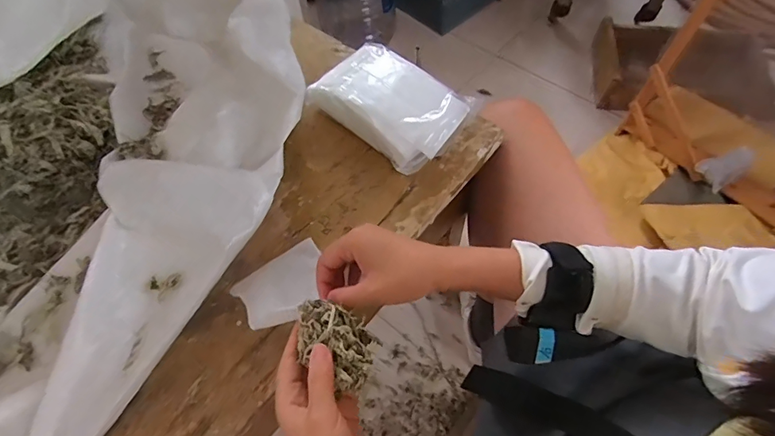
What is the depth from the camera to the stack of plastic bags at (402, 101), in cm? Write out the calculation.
Edge pixels: (334, 66), (444, 151)
Physical size across the view ≈ 16.5 cm
Size in pixels = √((444 − 334)² + (151 − 66)²) = 139 px
Focal length ≈ 440 px
Distance = focal length × physical size / size in pixels = 440 × 16.5 / 139 = 52.2 cm
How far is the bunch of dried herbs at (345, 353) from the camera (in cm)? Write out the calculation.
Edge pixels: (337, 304), (337, 398)
Physical size across the view ≈ 7.1 cm
Size in pixels = 398 − 304 = 94 px
Distance = focal length × physical size / size in pixels = 440 × 7.1 / 94 = 33.2 cm
